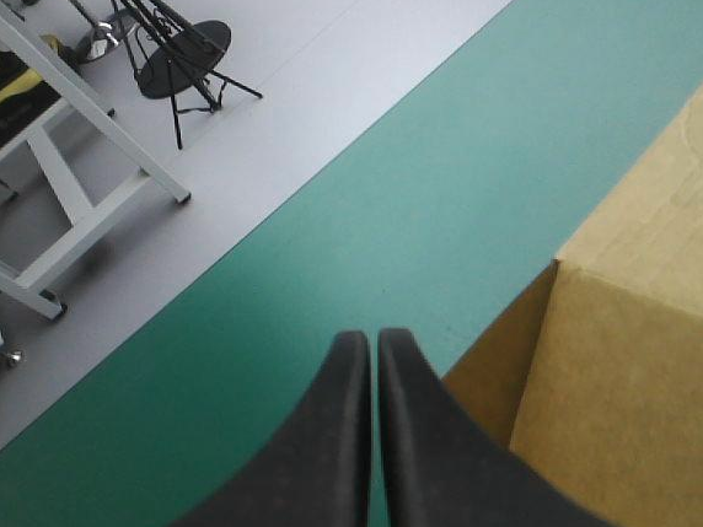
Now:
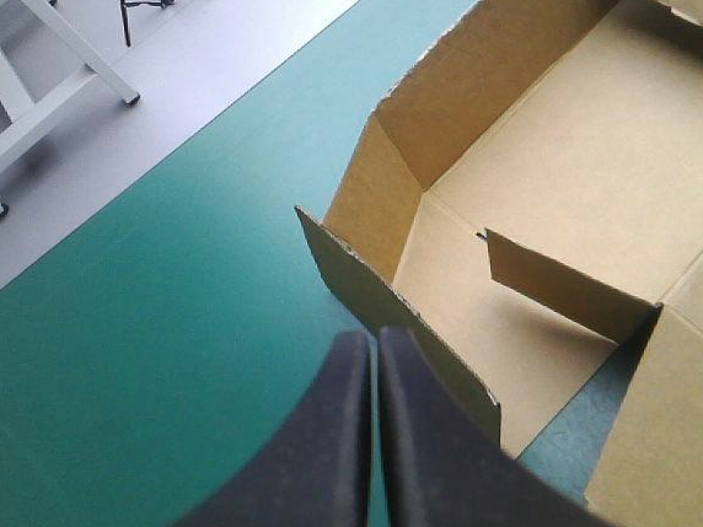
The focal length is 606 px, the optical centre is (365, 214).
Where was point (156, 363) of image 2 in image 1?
[214, 468]
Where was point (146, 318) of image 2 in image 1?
[204, 422]
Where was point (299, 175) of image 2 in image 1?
[346, 272]
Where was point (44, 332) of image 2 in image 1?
[106, 438]
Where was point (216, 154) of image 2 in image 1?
[267, 255]
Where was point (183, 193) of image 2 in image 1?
[237, 294]
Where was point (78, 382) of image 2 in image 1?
[138, 489]
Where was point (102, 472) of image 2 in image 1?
out of view
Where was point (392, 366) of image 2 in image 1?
on the gripper
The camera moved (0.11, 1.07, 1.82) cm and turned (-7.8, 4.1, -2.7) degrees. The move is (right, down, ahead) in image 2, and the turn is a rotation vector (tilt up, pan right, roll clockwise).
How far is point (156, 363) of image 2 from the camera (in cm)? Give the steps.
In image 1: (214, 468)
Lens distortion: small
With the camera's turn undone = (214, 468) rotated by (7.8, -4.1, 2.7) degrees = (165, 372)
Shift in x = 165 − 156 = 9 px, too small to triangulate
Depth ≈ 47.3 cm
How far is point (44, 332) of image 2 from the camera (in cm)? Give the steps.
In image 1: (106, 438)
Lens distortion: small
With the camera's turn undone = (106, 438) rotated by (7.8, -4.1, 2.7) degrees = (56, 341)
Shift in x = 56 − 44 = 12 px
Pixels from centre = 56 − 365 = -309 px
Depth = (focal length × move right − pixels from centre × move ahead) / shift = (606 × 0.11 − (-309) × 1.82) / 12 = (66.66 − (-562.38)) / 12 = 629.04 / 12 = 52.4 cm
